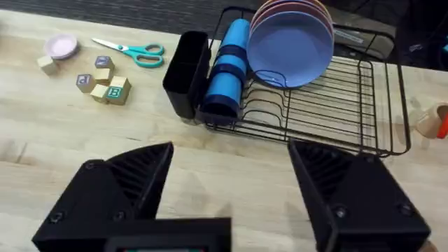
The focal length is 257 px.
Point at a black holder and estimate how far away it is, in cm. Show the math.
Pixel: (183, 73)
Opposite edges: (176, 113), (197, 30)
Span in pixels = √((197 - 176)² + (113 - 30)²) = 86 px
True span ≈ 17.3 cm
Distance = focal length × true span / span in pixels = 257 × 17.3 / 86 = 51.7 cm
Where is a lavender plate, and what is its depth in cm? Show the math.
Pixel: (290, 45)
Opposite edges: (247, 49), (332, 49)
Span in pixels = 332 - 247 = 85 px
True span ≈ 17.3 cm
Distance = focal length × true span / span in pixels = 257 × 17.3 / 85 = 52.3 cm
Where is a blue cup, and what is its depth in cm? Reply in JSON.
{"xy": [227, 66], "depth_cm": 52.6}
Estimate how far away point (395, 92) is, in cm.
62.0
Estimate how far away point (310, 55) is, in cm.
54.4
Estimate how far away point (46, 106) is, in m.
0.579
